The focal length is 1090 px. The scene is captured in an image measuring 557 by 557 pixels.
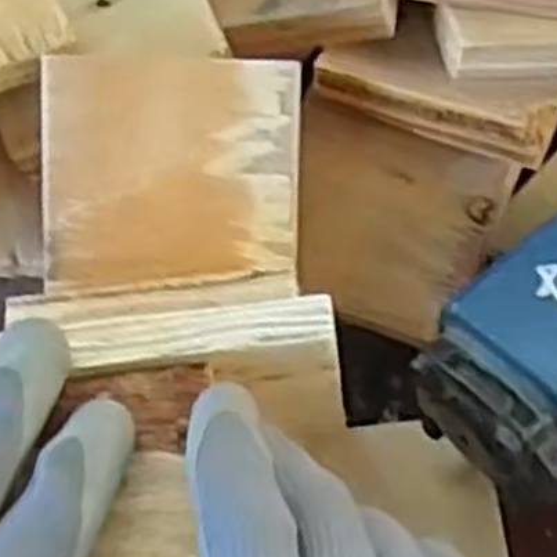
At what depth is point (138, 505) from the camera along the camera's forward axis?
30.4cm

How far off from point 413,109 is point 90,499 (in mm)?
180

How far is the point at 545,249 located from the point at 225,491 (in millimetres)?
131

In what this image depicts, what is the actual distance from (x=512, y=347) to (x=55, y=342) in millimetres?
135

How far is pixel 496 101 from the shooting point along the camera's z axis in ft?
1.236

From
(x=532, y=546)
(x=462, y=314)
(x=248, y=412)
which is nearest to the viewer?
(x=248, y=412)

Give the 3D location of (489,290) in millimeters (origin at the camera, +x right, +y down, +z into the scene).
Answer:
(66, 4, 339)

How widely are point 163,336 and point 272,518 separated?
73 mm

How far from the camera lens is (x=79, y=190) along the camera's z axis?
0.357m

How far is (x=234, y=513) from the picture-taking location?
278 mm

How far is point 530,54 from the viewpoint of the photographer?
0.370m

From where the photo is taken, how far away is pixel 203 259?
368 mm

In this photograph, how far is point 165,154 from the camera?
1.182 feet

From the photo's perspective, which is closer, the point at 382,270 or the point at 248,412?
the point at 248,412

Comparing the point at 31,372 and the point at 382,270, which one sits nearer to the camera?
the point at 31,372

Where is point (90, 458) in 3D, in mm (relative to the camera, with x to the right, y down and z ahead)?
(-50, 48, 296)

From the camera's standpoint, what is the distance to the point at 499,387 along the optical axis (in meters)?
0.324

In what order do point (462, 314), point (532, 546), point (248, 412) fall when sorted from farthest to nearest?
1. point (532, 546)
2. point (462, 314)
3. point (248, 412)

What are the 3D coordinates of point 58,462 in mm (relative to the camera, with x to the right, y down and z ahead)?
(-58, 49, 294)

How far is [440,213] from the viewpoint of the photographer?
39.4 cm

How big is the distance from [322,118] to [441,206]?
0.056 metres

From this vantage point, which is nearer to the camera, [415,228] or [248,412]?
[248,412]

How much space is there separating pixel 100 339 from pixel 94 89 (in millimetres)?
84
